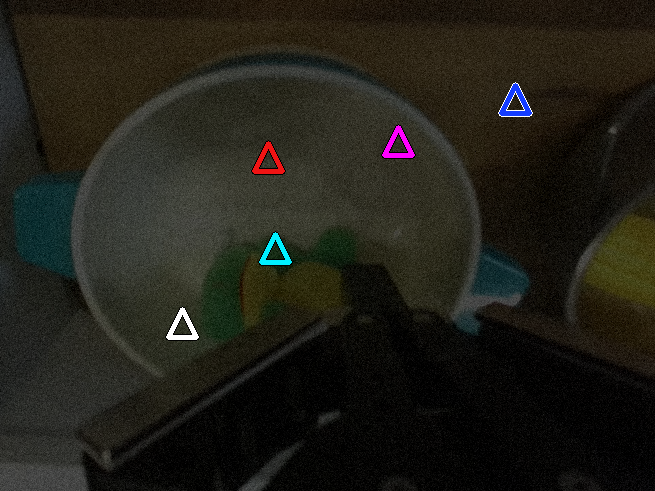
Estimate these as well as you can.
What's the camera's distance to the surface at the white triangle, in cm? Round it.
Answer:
From where the picture was taken, the surface at the white triangle is about 19 cm away.
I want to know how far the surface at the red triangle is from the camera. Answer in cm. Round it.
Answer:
From the lens, the surface at the red triangle is about 19 cm away.
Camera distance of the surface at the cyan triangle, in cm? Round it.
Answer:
By my estimate, the surface at the cyan triangle is 20 cm from the camera.
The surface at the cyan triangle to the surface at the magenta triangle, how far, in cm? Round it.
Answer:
Straight-line distance, the surface at the cyan triangle to the surface at the magenta triangle: 6 cm.
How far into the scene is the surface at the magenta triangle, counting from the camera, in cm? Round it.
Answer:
The camera sees the surface at the magenta triangle at a depth of 18 cm.
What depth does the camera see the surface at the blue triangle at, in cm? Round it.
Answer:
The camera sees the surface at the blue triangle at a depth of 19 cm.
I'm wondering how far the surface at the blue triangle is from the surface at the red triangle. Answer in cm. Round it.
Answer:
The distance separating the surface at the red triangle and the surface at the blue triangle is roughly 9 cm.
